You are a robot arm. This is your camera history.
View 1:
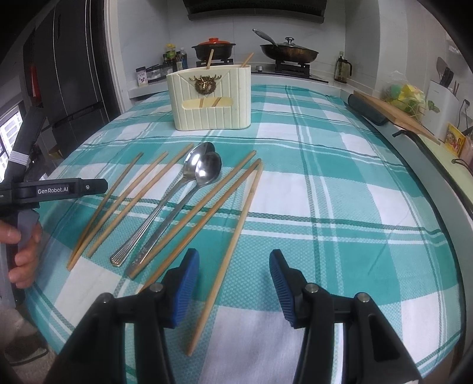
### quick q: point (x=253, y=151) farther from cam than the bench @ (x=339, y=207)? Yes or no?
yes

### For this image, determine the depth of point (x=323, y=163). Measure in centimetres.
24.4

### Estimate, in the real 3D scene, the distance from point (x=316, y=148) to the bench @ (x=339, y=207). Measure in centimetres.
13.3

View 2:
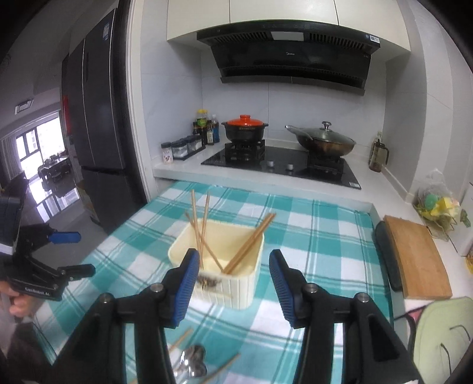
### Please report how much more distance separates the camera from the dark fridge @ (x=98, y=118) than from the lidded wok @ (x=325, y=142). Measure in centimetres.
10.9

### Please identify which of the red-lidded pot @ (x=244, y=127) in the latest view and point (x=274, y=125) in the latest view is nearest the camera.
red-lidded pot @ (x=244, y=127) in the latest view

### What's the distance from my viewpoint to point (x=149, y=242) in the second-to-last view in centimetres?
16.1

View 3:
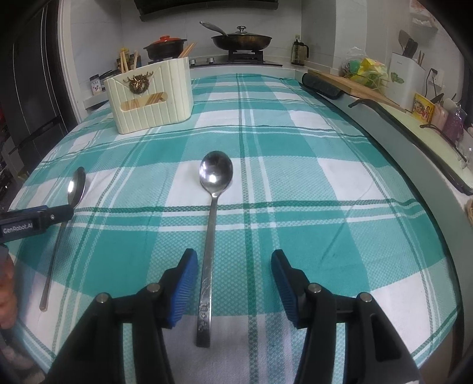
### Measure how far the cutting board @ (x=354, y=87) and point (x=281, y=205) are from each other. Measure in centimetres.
40.4

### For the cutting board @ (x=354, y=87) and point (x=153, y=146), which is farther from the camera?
cutting board @ (x=354, y=87)

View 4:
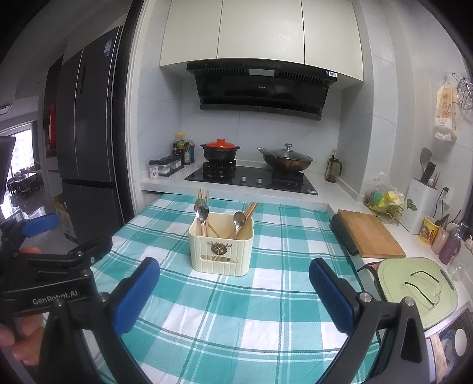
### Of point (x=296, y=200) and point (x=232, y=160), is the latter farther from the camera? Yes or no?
yes

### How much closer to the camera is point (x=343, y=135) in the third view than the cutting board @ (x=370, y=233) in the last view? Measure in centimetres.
24.9

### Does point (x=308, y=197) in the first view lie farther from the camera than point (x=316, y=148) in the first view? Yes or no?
no

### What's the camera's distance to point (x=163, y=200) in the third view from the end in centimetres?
68.8

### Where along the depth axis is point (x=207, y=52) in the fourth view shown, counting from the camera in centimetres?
75.3

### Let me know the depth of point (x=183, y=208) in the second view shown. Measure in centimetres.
63.6

